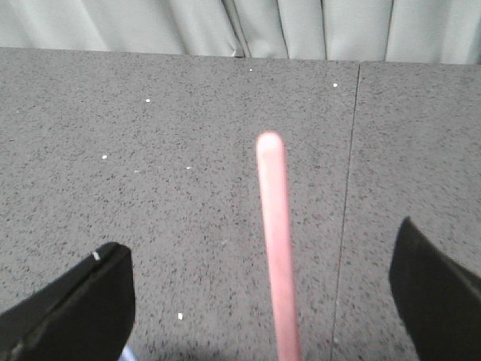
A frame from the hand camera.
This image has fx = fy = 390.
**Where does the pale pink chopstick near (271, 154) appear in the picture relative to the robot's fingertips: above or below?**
above

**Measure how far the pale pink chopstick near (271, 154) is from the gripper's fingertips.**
37mm

